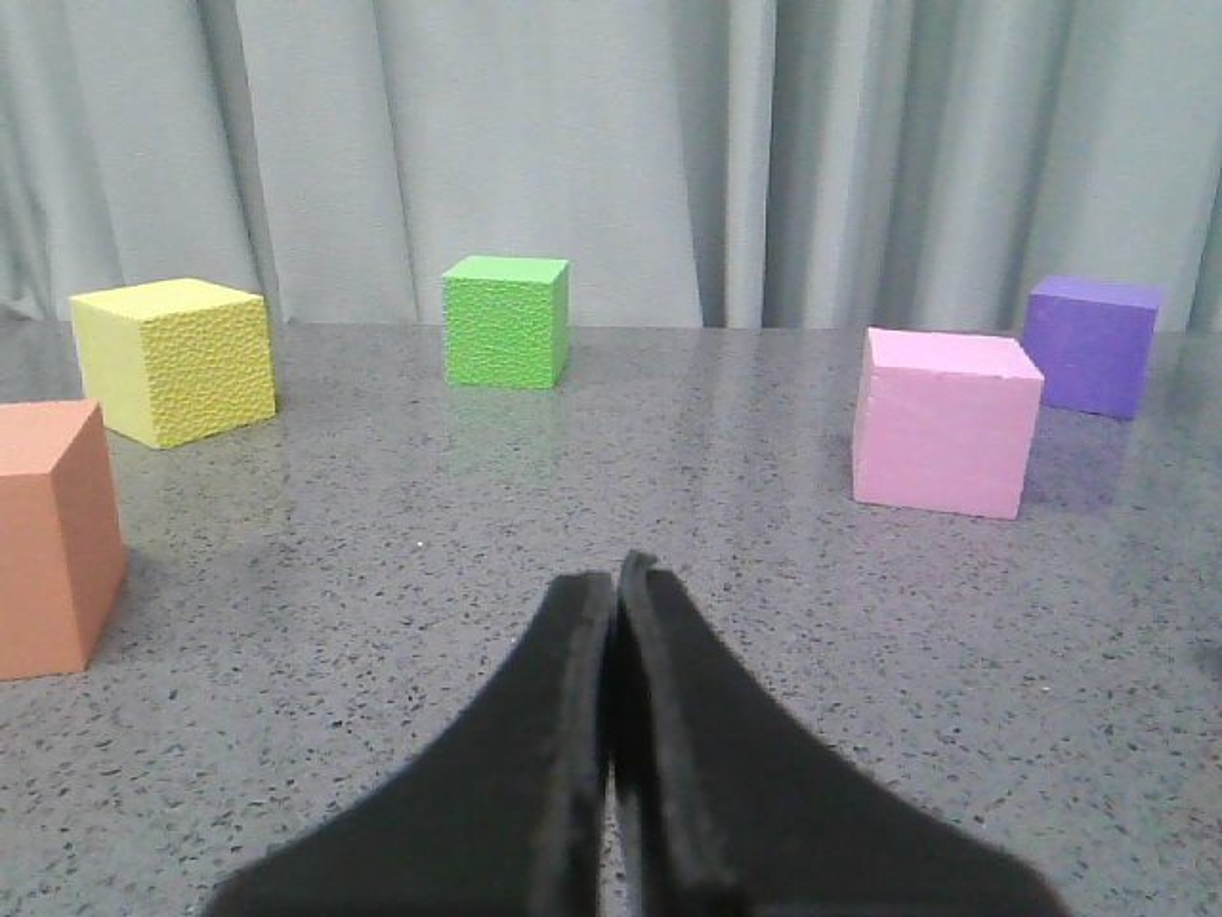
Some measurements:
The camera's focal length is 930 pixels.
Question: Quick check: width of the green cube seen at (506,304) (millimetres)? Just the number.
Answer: 66

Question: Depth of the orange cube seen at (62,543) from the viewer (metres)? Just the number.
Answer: 0.252

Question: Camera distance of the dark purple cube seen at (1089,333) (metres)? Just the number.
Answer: 0.489

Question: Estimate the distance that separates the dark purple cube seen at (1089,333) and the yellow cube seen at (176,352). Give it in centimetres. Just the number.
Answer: 44.5

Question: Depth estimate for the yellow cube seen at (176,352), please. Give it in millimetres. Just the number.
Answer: 411

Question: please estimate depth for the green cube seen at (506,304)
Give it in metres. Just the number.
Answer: 0.497

